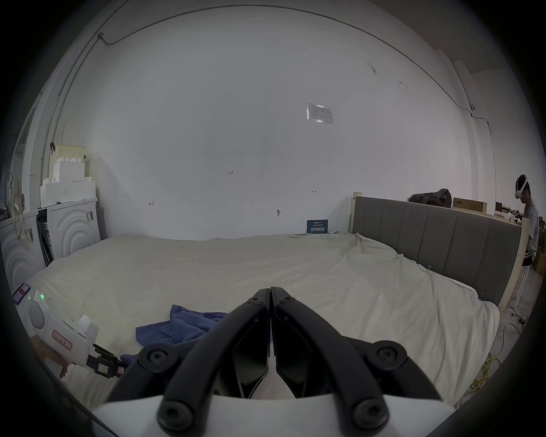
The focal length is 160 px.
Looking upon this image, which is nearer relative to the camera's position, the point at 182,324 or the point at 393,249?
the point at 182,324

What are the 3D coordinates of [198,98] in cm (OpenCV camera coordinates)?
(-56.5, -91.1, 91.4)

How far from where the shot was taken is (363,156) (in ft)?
3.90

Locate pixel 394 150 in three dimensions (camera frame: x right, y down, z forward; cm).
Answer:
(120.9, -68.7, 122.4)

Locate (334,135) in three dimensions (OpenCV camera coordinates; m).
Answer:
(0.490, -0.662, 1.123)

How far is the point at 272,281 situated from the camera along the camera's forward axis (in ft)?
1.84

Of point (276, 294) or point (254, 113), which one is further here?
point (254, 113)

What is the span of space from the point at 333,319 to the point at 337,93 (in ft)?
5.17

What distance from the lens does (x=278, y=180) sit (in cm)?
112.7

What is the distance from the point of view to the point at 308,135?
1.10 m

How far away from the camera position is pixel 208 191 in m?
1.07

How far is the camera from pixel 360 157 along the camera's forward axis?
1.19 meters

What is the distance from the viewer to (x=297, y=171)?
44.74 inches

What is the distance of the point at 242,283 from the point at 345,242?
683 mm

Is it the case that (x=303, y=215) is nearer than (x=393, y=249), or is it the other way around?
(x=393, y=249)

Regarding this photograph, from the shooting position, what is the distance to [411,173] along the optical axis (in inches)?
51.34

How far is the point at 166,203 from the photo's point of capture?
1031 millimetres

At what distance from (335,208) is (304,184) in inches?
12.77

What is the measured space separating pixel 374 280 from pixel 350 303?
0.590ft

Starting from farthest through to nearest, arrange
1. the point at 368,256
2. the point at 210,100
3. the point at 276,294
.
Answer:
the point at 210,100 > the point at 368,256 > the point at 276,294

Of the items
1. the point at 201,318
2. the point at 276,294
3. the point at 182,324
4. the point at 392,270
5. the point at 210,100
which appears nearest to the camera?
the point at 276,294

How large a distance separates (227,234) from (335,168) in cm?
96.7

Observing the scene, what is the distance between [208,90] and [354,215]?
147.9 centimetres
